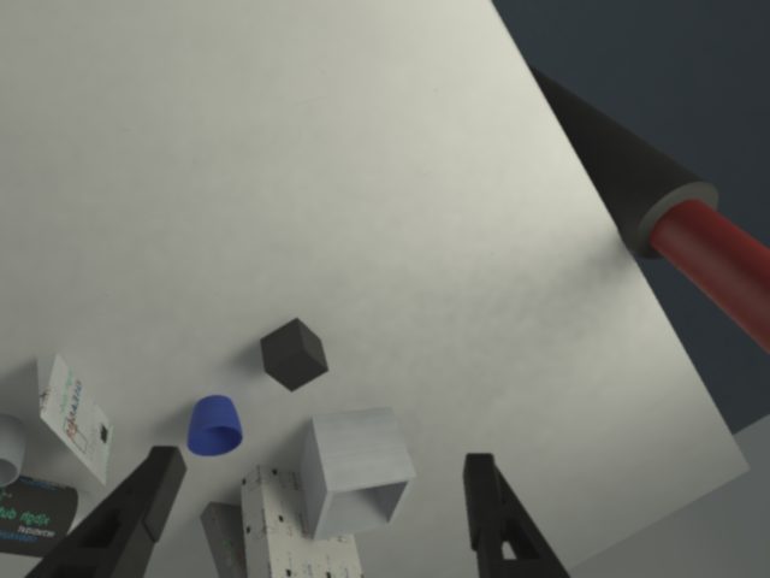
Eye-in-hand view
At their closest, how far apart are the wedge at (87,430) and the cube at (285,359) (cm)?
15
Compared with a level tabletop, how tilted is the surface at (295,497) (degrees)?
90
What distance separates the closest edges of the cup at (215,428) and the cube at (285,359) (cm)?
6
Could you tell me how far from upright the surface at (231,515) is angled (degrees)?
21
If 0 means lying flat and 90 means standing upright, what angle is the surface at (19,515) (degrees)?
58
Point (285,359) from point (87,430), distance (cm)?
17
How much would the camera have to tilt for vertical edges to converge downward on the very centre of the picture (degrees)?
45
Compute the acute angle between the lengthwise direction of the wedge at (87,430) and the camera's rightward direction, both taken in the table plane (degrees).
88
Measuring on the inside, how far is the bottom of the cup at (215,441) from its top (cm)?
3
